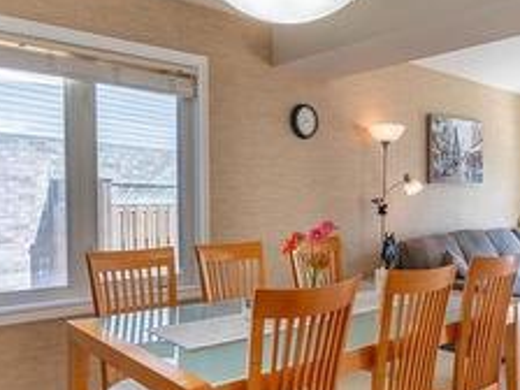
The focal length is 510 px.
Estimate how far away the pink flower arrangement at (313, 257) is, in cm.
220.8
